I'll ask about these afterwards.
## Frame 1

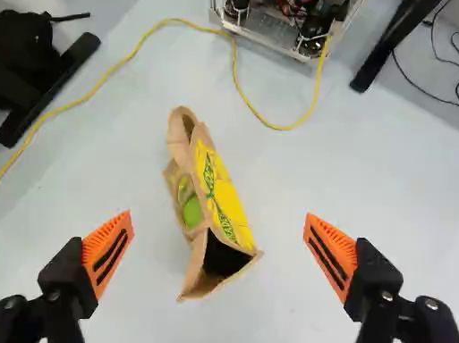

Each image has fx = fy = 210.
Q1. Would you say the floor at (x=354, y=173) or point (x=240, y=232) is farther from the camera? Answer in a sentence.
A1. As for the floor at (x=354, y=173) and point (x=240, y=232), the farther away is the floor at (x=354, y=173).

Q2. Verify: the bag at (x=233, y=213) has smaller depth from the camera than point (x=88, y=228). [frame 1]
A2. yes

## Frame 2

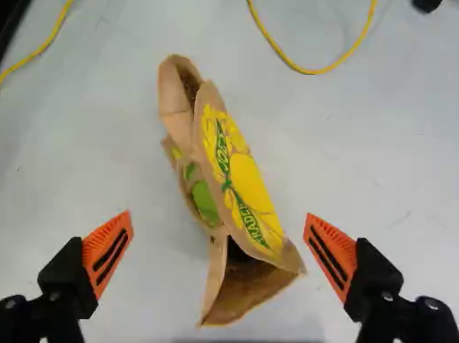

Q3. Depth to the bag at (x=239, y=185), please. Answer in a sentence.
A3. Measured from the camera, the bag at (x=239, y=185) is 481mm away.

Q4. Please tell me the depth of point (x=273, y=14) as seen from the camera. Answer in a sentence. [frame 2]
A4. The z-distance from the camera to point (x=273, y=14) is 631mm.

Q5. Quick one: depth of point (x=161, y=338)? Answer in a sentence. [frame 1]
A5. The distance from the camera to point (x=161, y=338) comes out to 691mm.

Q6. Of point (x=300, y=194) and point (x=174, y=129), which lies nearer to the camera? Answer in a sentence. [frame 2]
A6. For point (x=300, y=194) versus point (x=174, y=129), closer to the camera is point (x=174, y=129).

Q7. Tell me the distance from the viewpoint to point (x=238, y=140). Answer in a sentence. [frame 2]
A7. Point (x=238, y=140) sits 567mm from the camera.

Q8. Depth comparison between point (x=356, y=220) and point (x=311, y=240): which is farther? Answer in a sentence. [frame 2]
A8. Of the pair point (x=356, y=220) and point (x=311, y=240), the one farther out is point (x=356, y=220).

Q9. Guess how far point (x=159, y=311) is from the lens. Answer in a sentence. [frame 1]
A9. Point (x=159, y=311) lies at roughly 709mm from the camera.

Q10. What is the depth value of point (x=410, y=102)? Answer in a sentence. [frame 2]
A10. Point (x=410, y=102) is at a depth of 651mm.

